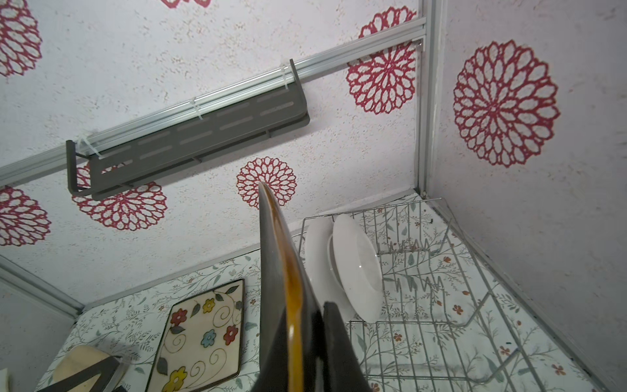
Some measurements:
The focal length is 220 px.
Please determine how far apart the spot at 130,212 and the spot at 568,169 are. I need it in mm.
Approx. 916 millimeters
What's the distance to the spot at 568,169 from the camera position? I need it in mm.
Approx. 317 millimeters
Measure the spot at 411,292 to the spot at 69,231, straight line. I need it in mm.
Approx. 883 millimeters
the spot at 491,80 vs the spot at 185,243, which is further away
The spot at 185,243
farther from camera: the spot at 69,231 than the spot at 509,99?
Yes
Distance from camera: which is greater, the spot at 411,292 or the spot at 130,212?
The spot at 130,212
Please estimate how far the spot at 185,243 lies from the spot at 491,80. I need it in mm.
Approx. 847 millimeters
